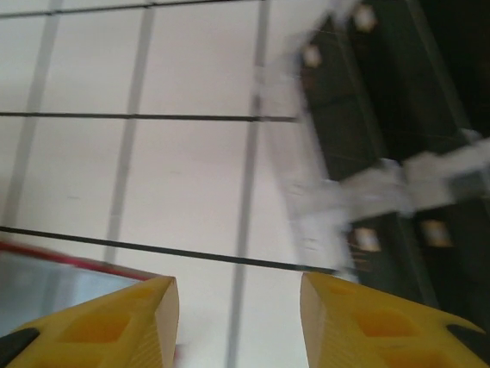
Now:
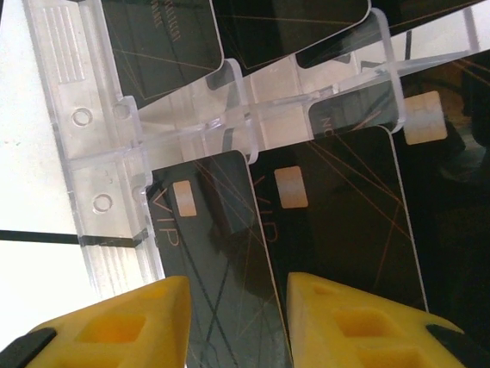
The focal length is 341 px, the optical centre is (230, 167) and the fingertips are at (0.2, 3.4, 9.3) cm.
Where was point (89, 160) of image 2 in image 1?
[303, 216]
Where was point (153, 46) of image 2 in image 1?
[342, 149]
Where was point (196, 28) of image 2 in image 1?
[365, 139]
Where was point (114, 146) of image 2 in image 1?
[319, 207]
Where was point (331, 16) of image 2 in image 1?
[437, 133]
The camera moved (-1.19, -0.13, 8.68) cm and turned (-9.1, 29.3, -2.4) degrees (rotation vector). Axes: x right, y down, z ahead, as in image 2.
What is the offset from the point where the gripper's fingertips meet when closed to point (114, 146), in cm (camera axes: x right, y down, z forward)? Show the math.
In image 1: (319, 207)
Lens distortion: small
With the camera's turn undone = (319, 207) rotated by (9.1, -29.3, 2.4) degrees = (140, 151)
Shift in x = 140 - 114 = 26 px
Pixels from centre = 140 - 230 = -90 px
Depth = (focal length * move right - pixels from centre * move ahead) / shift = (341 * (-1.19) - (-90) * 8.68) / 26 = (-405.79 - (-781.2)) / 26 = 375.41 / 26 = 14.4 cm
Right of the camera = (x - centre x) * depth / focal length = (114 - 230) * 14.4 / 341 = -4.9 cm
Down from the camera = (y - centre y) * depth / focal length = (146 - 167) * 14.4 / 341 = -0.9 cm
Offset = (right, down, depth) - fingertips = (-4.9, -0.9, 14.4) - (0.2, 3.4, 9.3) = (-5.1, -4.3, 5.1) cm
Between the fingers? no
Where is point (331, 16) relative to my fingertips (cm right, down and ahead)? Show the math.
In image 1: (437, 133)
Lens distortion: small
With the camera's turn undone = (437, 133) rotated by (9.1, -29.3, 2.4) degrees = (246, 89)
Shift in x = 246 - 331 = -85 px
Pixels from centre = 246 - 230 = 16 px
Depth = (focal length * move right - pixels from centre * move ahead) / shift = (341 * (-1.19) - 16 * 8.68) / (-85) = (-405.79 - 138.88) / (-85) = -544.67 / (-85) = 6.4 cm
Right of the camera = (x - centre x) * depth / focal length = (331 - 230) * 6.4 / 341 = 1.9 cm
Down from the camera = (y - centre y) * depth / focal length = (16 - 167) * 6.4 / 341 = -2.8 cm
Offset = (right, down, depth) - fingertips = (1.9, -2.8, 6.4) - (0.2, 3.4, 9.3) = (1.7, -6.2, -2.9) cm
Between the fingers? no
